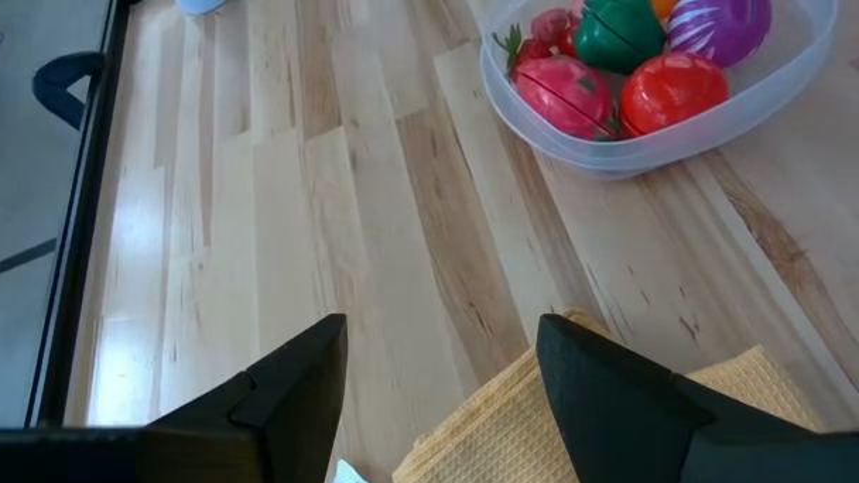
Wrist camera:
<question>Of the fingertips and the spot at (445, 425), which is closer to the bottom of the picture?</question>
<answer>the spot at (445, 425)</answer>
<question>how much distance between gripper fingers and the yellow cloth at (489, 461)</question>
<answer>13.2 centimetres</answer>
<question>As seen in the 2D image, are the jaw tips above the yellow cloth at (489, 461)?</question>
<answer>yes</answer>
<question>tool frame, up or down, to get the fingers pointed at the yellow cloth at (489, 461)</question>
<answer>down</answer>
